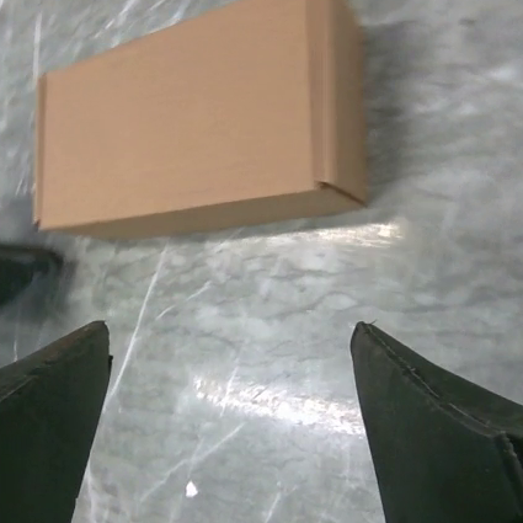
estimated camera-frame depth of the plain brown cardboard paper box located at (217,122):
21 cm.
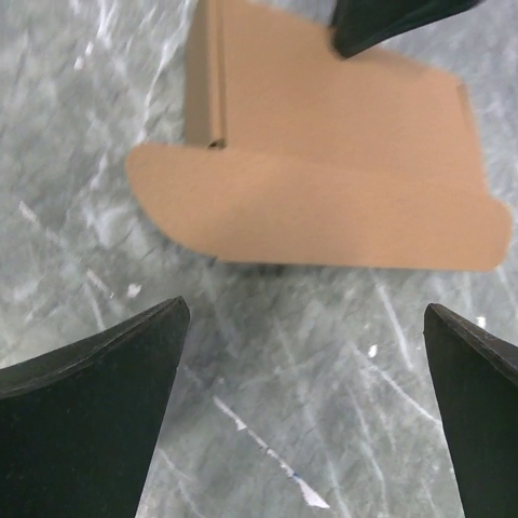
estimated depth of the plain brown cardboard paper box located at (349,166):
22 cm.
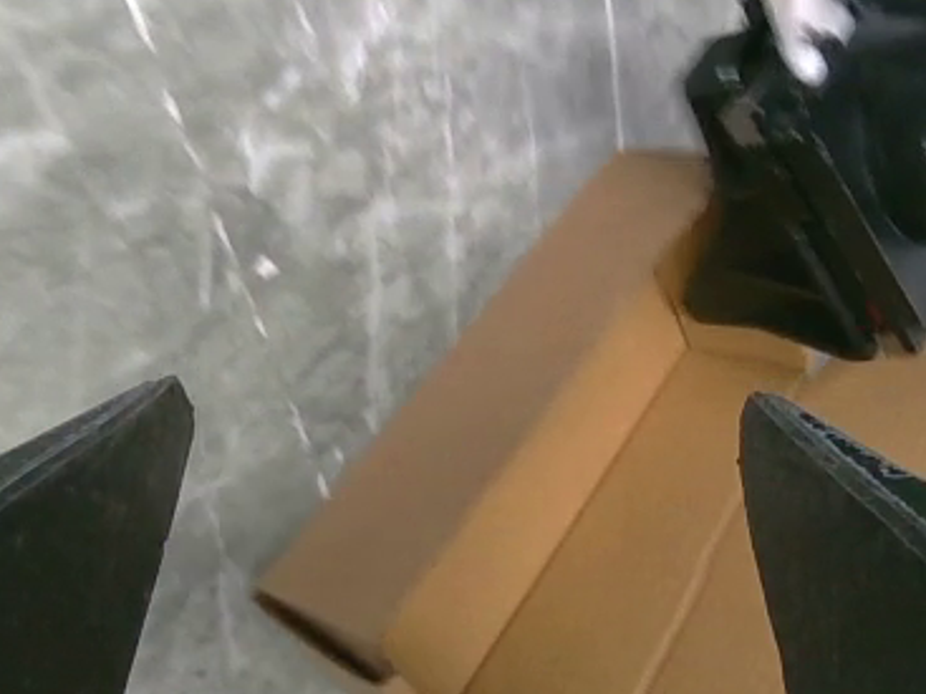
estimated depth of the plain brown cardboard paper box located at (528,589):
32 cm.
